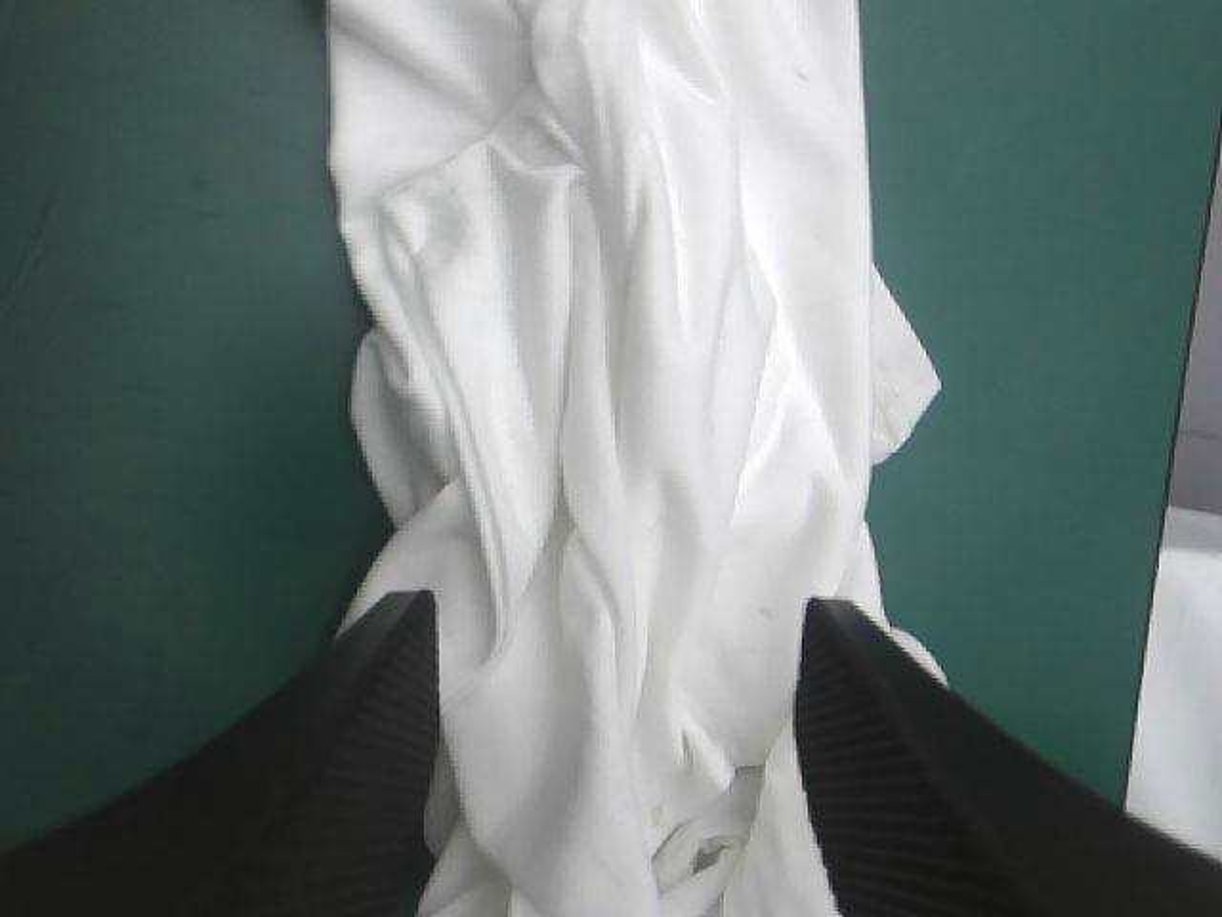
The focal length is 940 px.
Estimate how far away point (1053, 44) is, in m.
0.329
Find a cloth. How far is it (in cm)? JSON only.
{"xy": [642, 363], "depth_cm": 23.7}
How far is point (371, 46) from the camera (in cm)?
25.8
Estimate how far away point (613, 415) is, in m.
0.240
